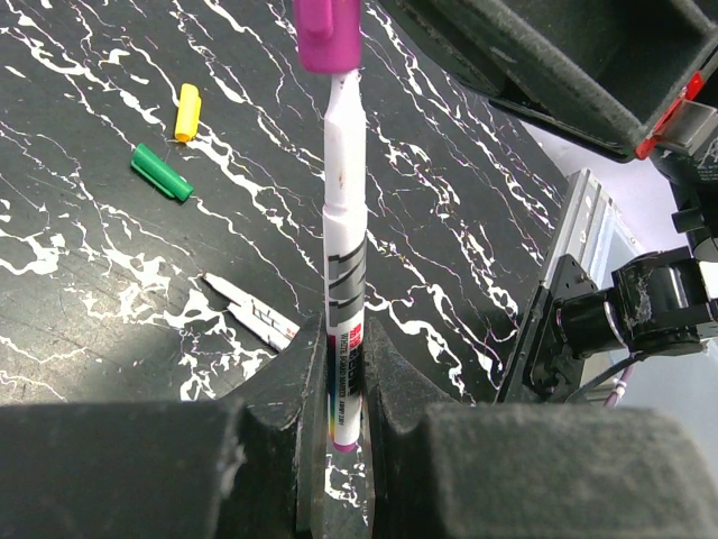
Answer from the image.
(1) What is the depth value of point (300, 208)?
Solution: Roughly 13.3 inches.
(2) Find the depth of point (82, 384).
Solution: 8.8 inches from the camera.
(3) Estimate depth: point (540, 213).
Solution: Roughly 21.1 inches from the viewpoint.
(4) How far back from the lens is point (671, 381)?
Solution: 23.4 inches or so.
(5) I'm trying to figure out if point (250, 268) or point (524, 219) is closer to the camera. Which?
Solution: Point (250, 268).
